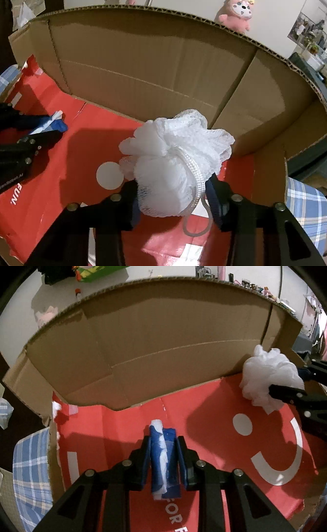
(1) Is point 248,44 at a shallower depth than the cloth at 54,121? Yes or no?
Solution: Yes.
(2) camera to point 85,141 distance pls
Answer in cm.
Solution: I'd say 17.1 centimeters.
(3) How far would I have to move to get from point 184,48 to the cloth at 54,121 in a straight line in cm?
Solution: approx 18.2 centimeters
(4) which one closer to camera, point 94,199 or point 146,189?
Solution: Point 146,189 is closer.
